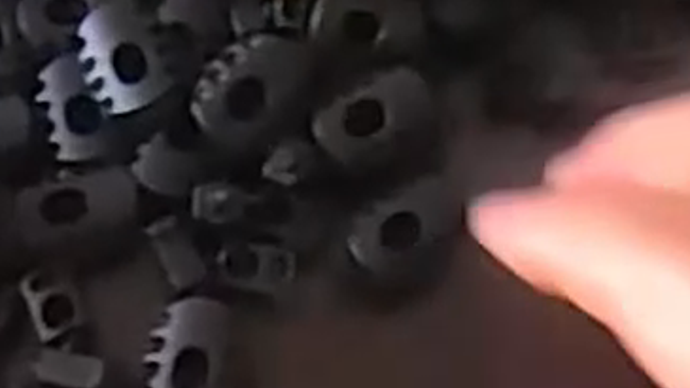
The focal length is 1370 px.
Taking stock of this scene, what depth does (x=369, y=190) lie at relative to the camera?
0.242 meters

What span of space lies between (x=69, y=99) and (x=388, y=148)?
0.059m

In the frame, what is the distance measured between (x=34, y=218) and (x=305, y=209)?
1.85 inches

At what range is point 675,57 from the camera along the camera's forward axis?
262mm

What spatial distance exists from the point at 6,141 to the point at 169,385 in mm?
53

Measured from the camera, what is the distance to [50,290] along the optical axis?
0.775ft

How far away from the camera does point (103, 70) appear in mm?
240

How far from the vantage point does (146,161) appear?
24.3 centimetres

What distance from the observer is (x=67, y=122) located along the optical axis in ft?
0.806

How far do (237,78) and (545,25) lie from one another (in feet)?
0.207

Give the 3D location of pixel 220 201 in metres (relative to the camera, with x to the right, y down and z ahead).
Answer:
(-0.021, 0.001, 0.235)

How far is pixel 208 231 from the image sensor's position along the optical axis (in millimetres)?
237

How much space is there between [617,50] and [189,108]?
3.31 inches

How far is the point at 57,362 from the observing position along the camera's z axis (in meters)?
0.230

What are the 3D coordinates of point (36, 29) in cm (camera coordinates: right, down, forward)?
(-5.7, -3.0, 25.2)

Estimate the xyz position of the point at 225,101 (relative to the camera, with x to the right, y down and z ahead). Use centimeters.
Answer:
(-2.1, -1.6, 23.6)

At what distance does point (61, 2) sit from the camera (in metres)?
0.255
